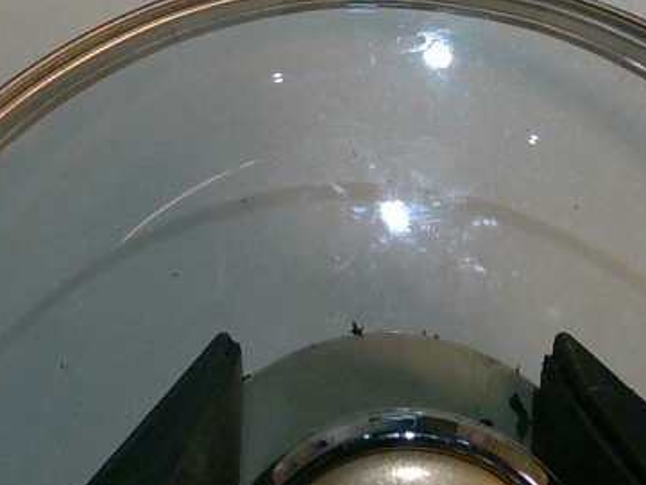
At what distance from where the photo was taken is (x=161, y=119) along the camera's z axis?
0.179 meters

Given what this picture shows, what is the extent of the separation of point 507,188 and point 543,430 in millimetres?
96

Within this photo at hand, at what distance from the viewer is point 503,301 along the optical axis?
0.173 meters

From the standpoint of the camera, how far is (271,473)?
79 mm

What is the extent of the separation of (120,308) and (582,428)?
12.2 centimetres

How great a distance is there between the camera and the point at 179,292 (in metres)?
0.175

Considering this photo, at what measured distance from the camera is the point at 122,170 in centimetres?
17.7

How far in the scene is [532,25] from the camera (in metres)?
0.165

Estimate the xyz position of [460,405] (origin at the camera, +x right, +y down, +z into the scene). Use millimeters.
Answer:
(17, 20, 90)

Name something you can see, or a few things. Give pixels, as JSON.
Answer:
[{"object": "glass lid", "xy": [342, 144]}]

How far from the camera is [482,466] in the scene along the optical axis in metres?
0.079

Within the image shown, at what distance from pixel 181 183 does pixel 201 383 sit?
10.5 centimetres

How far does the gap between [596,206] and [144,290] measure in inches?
4.50

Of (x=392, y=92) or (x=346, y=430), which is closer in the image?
(x=346, y=430)

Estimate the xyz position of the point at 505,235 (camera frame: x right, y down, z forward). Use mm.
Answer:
(45, -2, 178)

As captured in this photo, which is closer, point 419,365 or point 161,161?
point 419,365

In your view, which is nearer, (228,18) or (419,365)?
(419,365)

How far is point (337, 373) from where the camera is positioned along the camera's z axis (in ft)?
0.306
